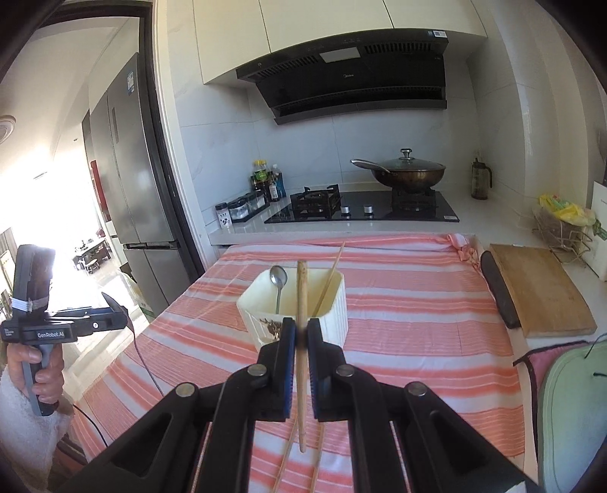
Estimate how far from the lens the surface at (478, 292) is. It's roughly 16.6 in from the lens.
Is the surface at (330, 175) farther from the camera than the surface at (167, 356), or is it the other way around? My answer is the surface at (330, 175).
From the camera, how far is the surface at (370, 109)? Maybe 35.7 in.
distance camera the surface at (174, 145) Somewhere near 29.6 in.
